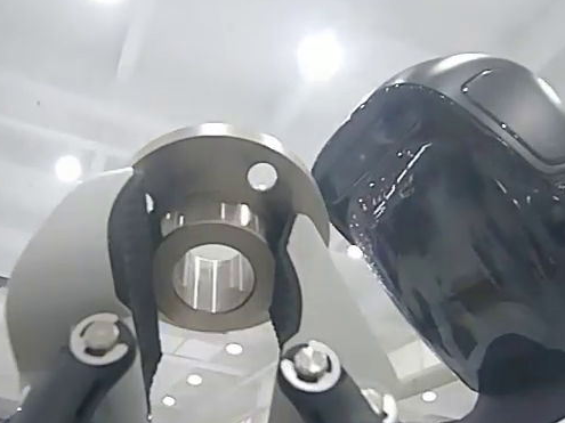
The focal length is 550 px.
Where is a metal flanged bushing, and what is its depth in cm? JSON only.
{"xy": [225, 192], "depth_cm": 13.0}
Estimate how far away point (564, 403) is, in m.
0.308
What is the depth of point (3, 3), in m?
5.019
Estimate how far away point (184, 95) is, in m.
5.629
